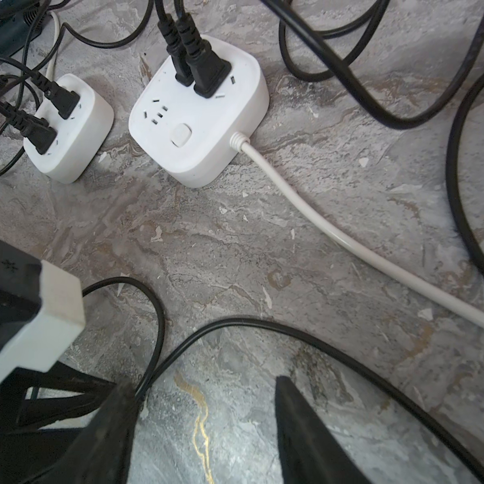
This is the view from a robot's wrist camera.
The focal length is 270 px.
1. Do the fingers need to come up or go down in the wrist cam's view to aim at the black plug at (210, 69)?
Up
2. In the direction the gripper is pointing, how far off is the black plug at (210, 69)? [centimeters] Roughly is fine.
15 centimeters
